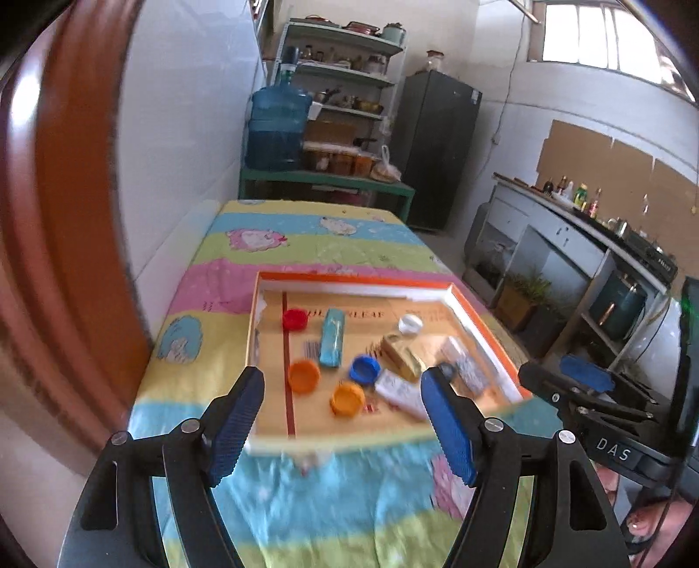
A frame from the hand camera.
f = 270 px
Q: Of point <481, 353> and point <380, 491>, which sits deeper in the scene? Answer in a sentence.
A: In this photo, of point <481, 353> and point <380, 491>, the more distant one is point <481, 353>.
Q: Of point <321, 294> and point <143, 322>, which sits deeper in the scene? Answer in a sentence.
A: In this photo, of point <321, 294> and point <143, 322>, the more distant one is point <321, 294>.
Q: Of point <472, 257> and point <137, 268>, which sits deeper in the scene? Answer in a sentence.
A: In this photo, of point <472, 257> and point <137, 268>, the more distant one is point <472, 257>.
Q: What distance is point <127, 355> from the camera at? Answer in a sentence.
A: Looking through the camera, point <127, 355> is about 19.1 centimeters away.
